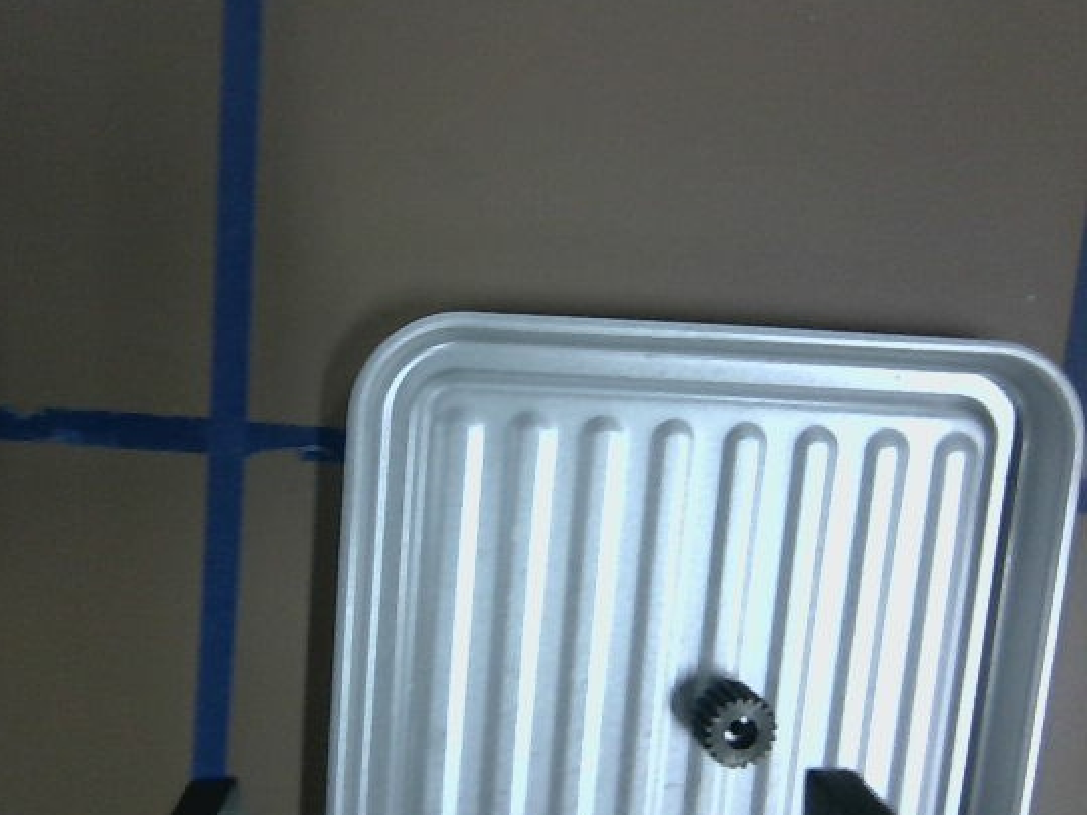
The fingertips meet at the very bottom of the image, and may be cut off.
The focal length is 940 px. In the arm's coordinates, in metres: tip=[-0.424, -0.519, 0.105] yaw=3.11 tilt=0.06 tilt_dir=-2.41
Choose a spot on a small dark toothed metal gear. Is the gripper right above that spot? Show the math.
Small dark toothed metal gear: at (735, 725)
Going straight down, the gripper lands at: (474, 636)
Error right in the image ≈ 0.073 m
Error up in the image ≈ -0.026 m
Image right, in the arm's axes = (cos(yaw), sin(yaw)) = (cos(3.11), sin(3.11)) = (-1.000, 0.032)
Image up, in the arm's axes = (-sin(yaw), cos(yaw)) = (-0.032, -1.000)
Move = error right × image right + error up × image up = 0.073 × (-1.000, 0.032) + (-0.026) × (-0.032, -1.000) = (-0.072, 0.028) m
Target = tip + move = (-0.424, -0.519) + (-0.072, 0.028) = (-0.496, -0.491) m
Length of the move = √((-0.072)² + 0.028²) = 0.077 m
Lined up (within 0.02 m)? 0.077 ≥ 0.02, so no
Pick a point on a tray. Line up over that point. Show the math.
Tray: at (606, 514)
Going straight down, the gripper lands at: (474, 636)
Error right in the image ≈ 0.038 m
Error up in the image ≈ 0.034 m
Image right, in the arm's axes = (cos(yaw), sin(yaw)) = (cos(3.11), sin(3.11)) = (-1.000, 0.032)
Image up, in the arm's axes = (-sin(yaw), cos(yaw)) = (-0.032, -1.000)
Move = error right × image right + error up × image up = 0.038 × (-1.000, 0.032) + 0.034 × (-0.032, -1.000) = (-0.039, -0.033) m
Target = tip + move = (-0.424, -0.519) + (-0.039, -0.033) = (-0.463, -0.552) m
Length of the move = √((-0.039)² + (-0.033)²) = 0.051 m
Lined up before the move (within 0.02 m)? 0.051 ≥ 0.02, so no
